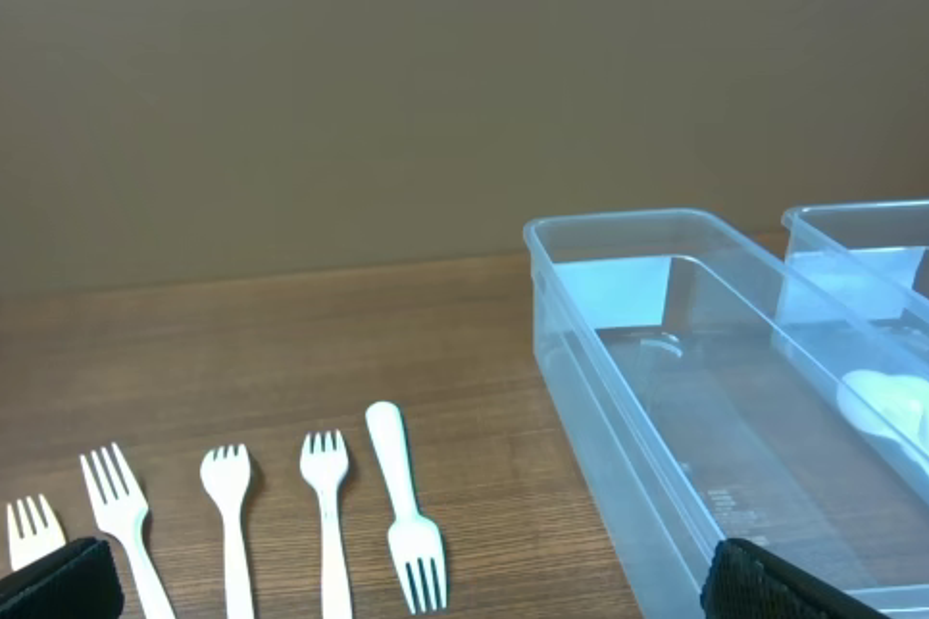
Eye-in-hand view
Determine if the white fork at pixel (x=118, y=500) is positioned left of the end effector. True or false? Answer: true
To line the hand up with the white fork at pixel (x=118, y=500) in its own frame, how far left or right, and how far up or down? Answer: Aligning the claw with the white fork at pixel (x=118, y=500) in the gripper frame takes 17.1 cm left and 16.3 cm down.
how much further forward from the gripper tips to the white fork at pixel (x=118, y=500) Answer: The forward offset of the white fork at pixel (x=118, y=500) from the gripper's fingertips along the gripper's pointing direction is 21.1 cm.
